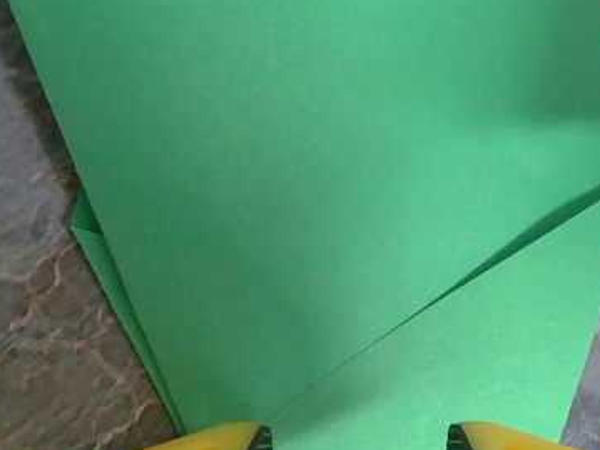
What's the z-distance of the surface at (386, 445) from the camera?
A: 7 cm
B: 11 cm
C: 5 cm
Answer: B
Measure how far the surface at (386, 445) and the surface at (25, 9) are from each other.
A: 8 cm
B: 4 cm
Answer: A
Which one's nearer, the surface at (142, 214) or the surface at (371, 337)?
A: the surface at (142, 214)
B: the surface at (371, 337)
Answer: A
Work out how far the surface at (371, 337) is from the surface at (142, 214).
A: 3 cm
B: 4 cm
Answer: B
